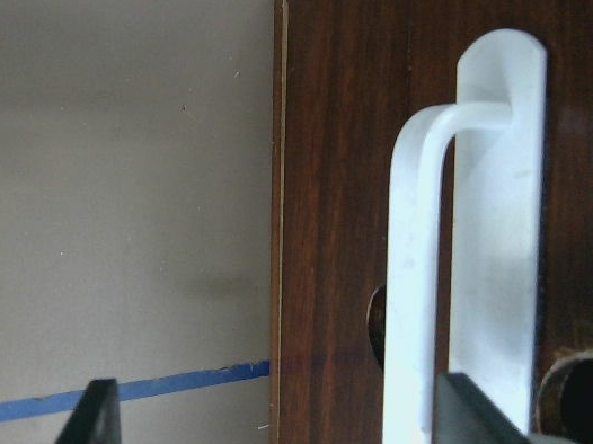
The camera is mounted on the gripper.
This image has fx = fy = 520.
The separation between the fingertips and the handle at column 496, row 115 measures 102 millimetres.
